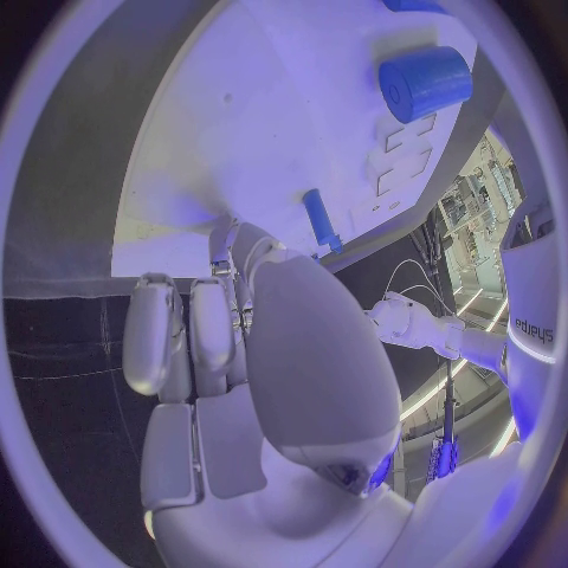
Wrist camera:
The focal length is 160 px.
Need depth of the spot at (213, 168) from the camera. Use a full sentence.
The image puts the spot at (213, 168) at a depth of 0.092 m.

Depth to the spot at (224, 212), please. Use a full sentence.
Relative to the camera, the spot at (224, 212) sits at a depth of 0.134 m.

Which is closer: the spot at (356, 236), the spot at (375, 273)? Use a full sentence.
From the camera's viewpoint, the closer of the spot at (356, 236) and the spot at (375, 273) is the spot at (356, 236).

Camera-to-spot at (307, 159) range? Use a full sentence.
The estimated depth of the spot at (307, 159) from the camera is 0.110 m.

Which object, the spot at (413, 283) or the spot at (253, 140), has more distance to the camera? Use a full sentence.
Depth comparison of the spot at (413, 283) and the spot at (253, 140): the farther is the spot at (413, 283).

